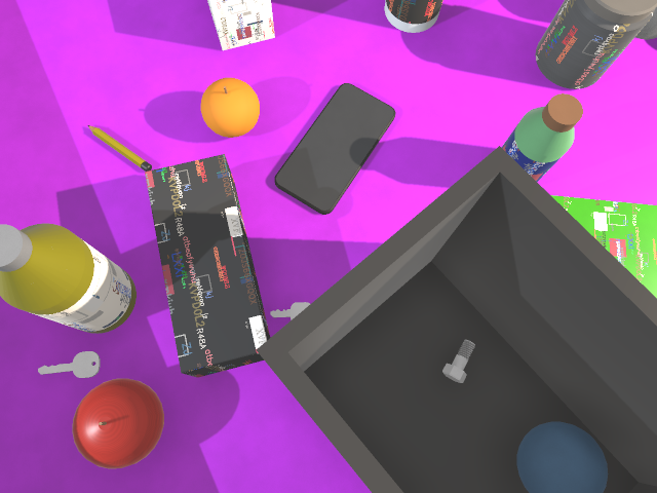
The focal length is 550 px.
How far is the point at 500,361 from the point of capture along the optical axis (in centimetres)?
52.9

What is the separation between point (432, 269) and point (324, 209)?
0.412ft

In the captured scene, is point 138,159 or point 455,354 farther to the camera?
point 138,159

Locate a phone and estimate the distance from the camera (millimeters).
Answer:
(335, 148), 584 millimeters

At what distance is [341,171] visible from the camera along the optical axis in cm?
57.6

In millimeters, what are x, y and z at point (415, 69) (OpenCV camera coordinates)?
(99, -202, 624)

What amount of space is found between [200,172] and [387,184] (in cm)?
19.6

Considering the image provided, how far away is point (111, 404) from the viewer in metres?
0.449

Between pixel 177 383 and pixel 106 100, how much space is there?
0.320 meters

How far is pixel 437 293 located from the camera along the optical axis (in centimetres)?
54.6

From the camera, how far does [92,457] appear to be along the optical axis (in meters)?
0.445

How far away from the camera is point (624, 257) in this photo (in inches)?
21.77

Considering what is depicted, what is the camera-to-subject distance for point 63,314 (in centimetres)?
43.7

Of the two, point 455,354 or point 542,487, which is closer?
point 542,487

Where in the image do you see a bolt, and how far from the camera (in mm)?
[459, 363], 512 mm

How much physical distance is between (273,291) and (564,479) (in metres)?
0.301

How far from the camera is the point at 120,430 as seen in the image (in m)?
0.443

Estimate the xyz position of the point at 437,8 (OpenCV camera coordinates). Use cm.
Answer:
(12.3, -26.6, 61.4)

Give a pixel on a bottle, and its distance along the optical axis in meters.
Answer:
(63, 278), 0.406 meters

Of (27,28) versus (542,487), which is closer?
(542,487)

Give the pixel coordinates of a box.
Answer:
[206,266]
